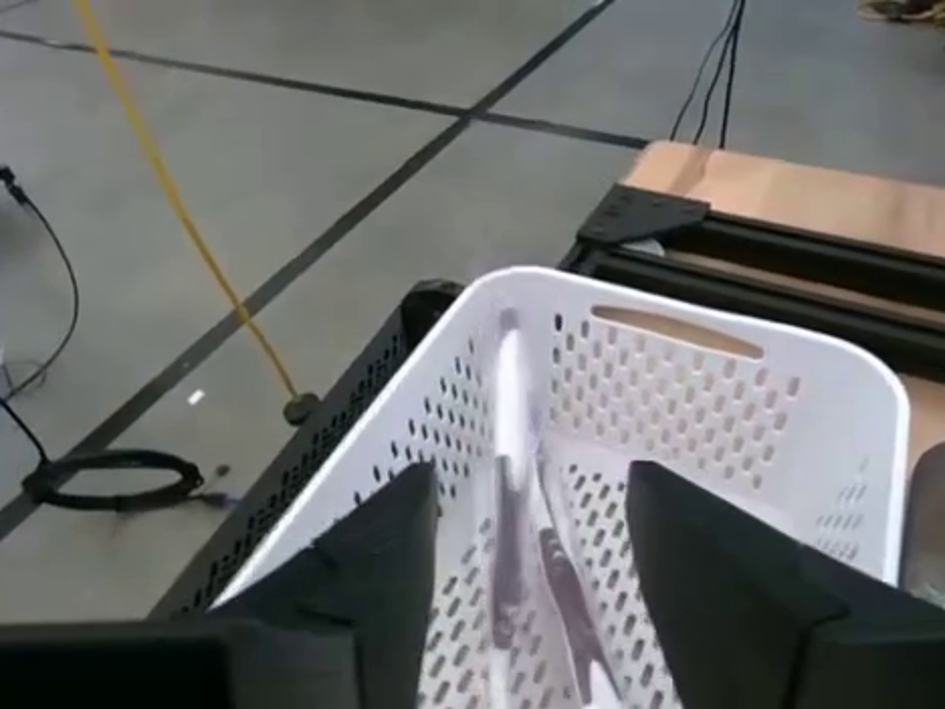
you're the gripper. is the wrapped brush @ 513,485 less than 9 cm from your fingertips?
no
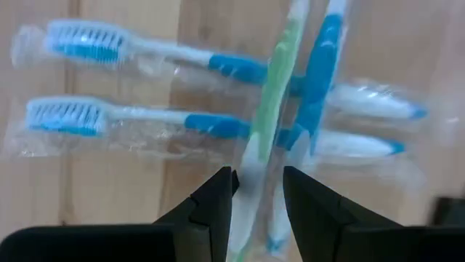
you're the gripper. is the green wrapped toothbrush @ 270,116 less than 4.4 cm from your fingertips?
yes
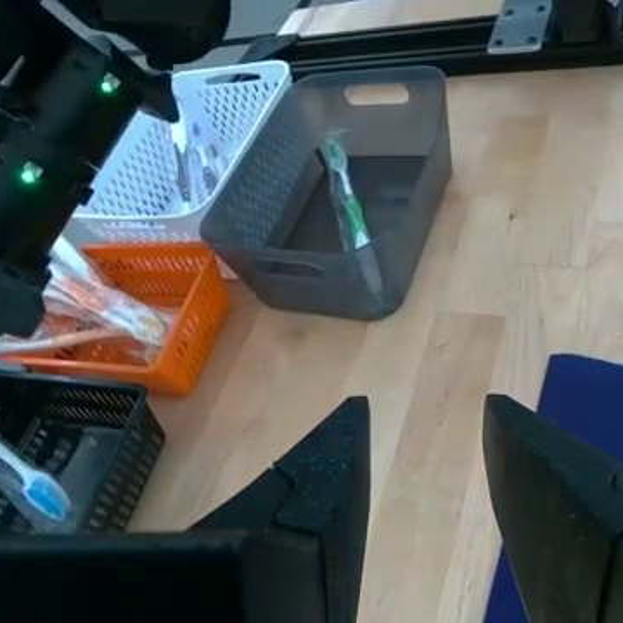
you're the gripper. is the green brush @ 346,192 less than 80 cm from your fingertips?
yes
